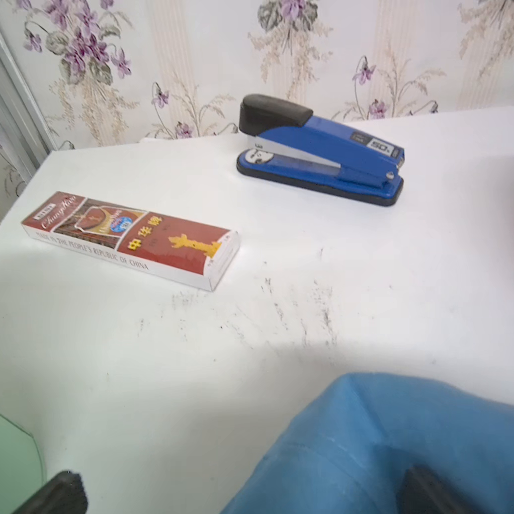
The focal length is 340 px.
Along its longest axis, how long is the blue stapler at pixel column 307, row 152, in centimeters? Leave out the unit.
13.7
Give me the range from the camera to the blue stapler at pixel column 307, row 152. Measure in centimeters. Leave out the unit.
29.0
